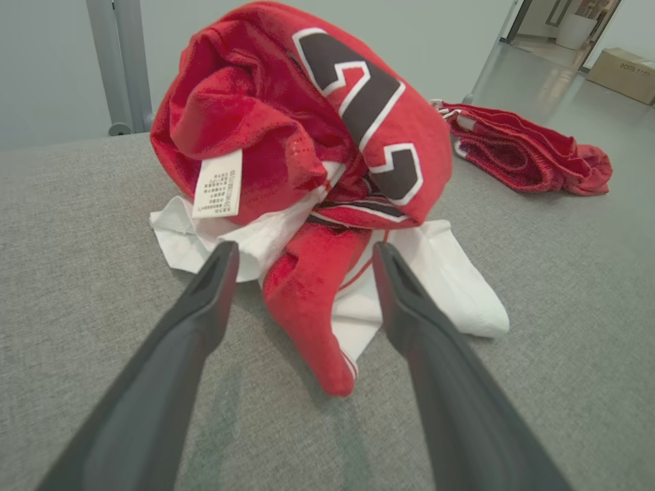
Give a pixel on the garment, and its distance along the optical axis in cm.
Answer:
[301, 136], 13.1 cm

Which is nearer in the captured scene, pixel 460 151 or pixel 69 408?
pixel 69 408

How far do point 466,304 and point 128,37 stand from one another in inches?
20.11

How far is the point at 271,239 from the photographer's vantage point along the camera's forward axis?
0.461 ft

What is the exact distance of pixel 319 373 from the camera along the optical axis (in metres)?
0.131

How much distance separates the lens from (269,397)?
0.459 ft

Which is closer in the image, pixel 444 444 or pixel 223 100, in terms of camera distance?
pixel 444 444

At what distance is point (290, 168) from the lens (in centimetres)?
13.3

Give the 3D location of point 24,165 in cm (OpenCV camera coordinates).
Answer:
(-21.3, -5.6, 20.7)

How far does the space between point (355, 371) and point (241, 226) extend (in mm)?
82

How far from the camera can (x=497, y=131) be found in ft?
1.030

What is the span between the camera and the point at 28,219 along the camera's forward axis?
0.561 ft

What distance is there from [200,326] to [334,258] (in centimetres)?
7.6

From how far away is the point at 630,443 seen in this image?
0.173 metres

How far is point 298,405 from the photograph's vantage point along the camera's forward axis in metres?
0.141

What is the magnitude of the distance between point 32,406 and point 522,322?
24.5cm

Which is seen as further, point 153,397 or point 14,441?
point 14,441

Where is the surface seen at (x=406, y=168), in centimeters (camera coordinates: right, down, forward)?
(3.0, -3.0, 13.1)
